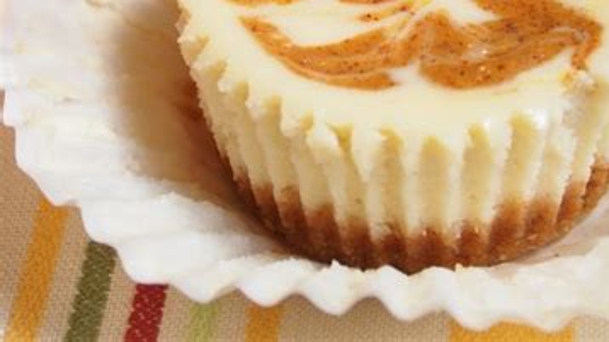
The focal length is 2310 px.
[request] what is distance of the graham cracker crust to the camera
Options: 313 mm | 940 mm | 1628 mm | 542 mm
[reply] 313 mm
